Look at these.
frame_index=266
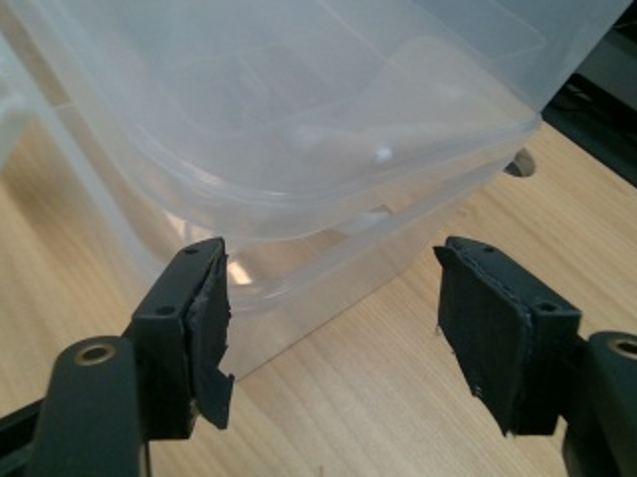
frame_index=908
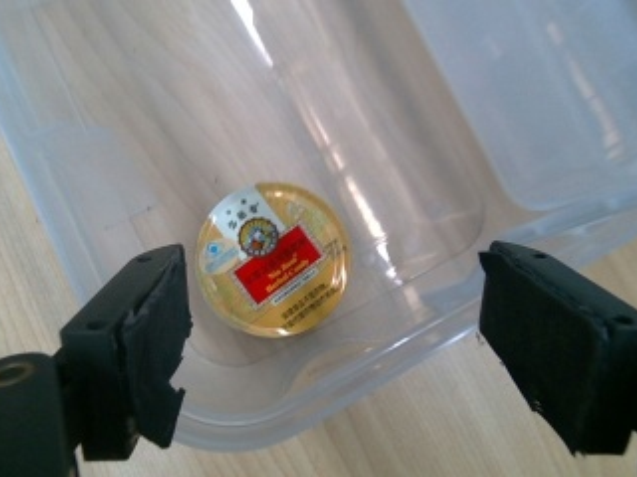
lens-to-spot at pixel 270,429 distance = 20.4 centimetres
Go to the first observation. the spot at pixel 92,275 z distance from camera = 21.8 centimetres
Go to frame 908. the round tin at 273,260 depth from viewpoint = 19.4 centimetres
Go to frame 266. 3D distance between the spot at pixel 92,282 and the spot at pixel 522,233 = 28.8 centimetres
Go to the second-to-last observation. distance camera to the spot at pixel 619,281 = 32.1 centimetres
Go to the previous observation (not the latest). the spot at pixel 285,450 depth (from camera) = 19.5 centimetres
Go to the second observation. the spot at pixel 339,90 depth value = 23.7 centimetres
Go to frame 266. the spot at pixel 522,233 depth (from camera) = 32.3 centimetres
